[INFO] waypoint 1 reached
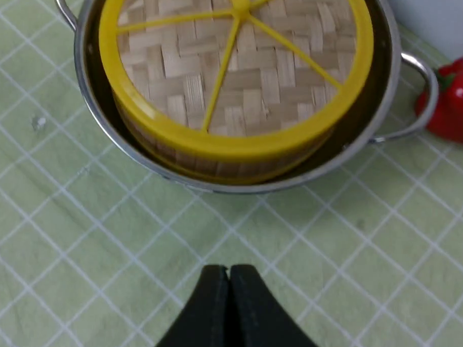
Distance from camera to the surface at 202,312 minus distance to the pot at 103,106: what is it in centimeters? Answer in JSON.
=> {"answer_cm": -27.3}
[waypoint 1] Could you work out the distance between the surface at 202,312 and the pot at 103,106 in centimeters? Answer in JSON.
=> {"answer_cm": 30.0}
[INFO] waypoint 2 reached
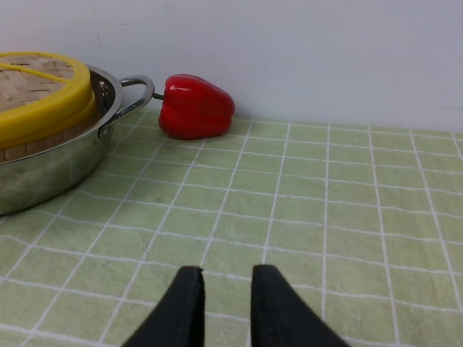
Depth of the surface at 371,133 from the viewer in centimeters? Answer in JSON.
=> {"answer_cm": 54.8}
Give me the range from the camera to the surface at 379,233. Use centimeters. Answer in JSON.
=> {"answer_cm": 38.6}
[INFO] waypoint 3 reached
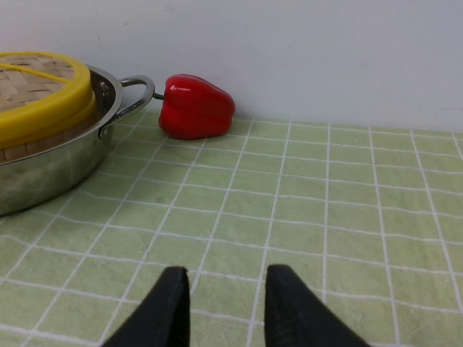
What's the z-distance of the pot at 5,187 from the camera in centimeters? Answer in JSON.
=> {"answer_cm": 37.0}
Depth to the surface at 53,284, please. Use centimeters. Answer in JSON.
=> {"answer_cm": 33.2}
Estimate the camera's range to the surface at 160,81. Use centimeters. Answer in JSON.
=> {"answer_cm": 58.2}
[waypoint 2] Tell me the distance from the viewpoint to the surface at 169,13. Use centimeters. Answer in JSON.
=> {"answer_cm": 53.2}
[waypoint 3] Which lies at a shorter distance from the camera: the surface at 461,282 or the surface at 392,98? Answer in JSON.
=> {"answer": "surface at 461,282"}
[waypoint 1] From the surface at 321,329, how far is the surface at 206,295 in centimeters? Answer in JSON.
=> {"answer_cm": 31.2}
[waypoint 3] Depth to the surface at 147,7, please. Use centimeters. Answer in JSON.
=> {"answer_cm": 53.2}
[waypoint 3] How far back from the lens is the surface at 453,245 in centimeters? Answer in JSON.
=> {"answer_cm": 37.5}
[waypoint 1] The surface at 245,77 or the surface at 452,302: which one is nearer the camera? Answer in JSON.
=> {"answer": "surface at 245,77"}
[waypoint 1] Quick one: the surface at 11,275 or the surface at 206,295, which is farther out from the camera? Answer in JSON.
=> {"answer": "surface at 11,275"}
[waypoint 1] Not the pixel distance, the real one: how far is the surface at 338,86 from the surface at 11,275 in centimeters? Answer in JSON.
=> {"answer_cm": 30.3}
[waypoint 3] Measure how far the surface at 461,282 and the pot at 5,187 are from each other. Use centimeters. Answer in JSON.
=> {"answer_cm": 35.8}
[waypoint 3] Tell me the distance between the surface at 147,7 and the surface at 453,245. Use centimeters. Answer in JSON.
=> {"answer_cm": 40.2}
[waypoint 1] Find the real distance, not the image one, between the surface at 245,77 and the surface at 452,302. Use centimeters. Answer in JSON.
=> {"answer_cm": 25.9}
